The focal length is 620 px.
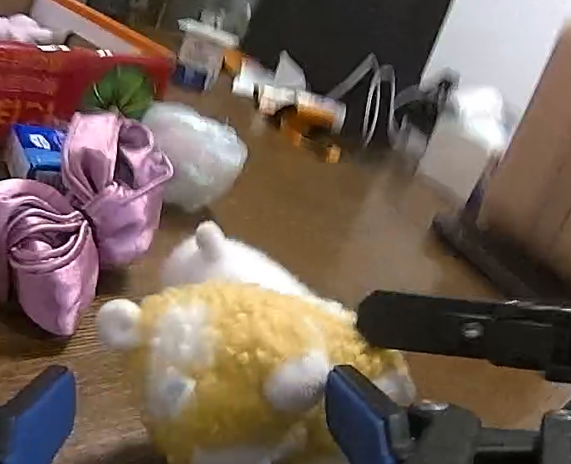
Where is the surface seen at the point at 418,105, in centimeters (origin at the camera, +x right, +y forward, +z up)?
(18.2, 81.0, 16.8)

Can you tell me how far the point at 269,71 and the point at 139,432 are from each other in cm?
71.9

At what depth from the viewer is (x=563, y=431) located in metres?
0.090

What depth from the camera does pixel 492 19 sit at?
102.87 inches

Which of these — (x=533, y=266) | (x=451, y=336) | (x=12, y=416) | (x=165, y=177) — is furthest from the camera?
(x=533, y=266)

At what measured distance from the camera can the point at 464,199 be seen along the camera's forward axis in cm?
65.8

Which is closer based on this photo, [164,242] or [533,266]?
[164,242]

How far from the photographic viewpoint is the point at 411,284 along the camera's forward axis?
409 mm

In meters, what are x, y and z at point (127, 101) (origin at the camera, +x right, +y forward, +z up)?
(-0.101, 0.384, 0.084)

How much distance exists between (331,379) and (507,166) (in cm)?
45.5

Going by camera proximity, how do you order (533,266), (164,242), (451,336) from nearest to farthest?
1. (451,336)
2. (164,242)
3. (533,266)

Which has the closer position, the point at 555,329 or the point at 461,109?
the point at 555,329

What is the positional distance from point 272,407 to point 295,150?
0.459 m

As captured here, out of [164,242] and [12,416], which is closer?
[12,416]

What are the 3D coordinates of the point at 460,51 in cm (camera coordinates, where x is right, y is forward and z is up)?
(83.0, 272.8, 83.1)

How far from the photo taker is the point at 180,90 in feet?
2.077

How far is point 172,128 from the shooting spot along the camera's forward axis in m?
0.348

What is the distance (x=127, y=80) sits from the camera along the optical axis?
0.378 meters

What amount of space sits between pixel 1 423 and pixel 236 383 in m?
0.068

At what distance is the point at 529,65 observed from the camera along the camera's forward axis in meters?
2.525

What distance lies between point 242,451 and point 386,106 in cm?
67.5

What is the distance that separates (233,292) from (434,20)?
2.316ft

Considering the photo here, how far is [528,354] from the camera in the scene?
15.7 centimetres
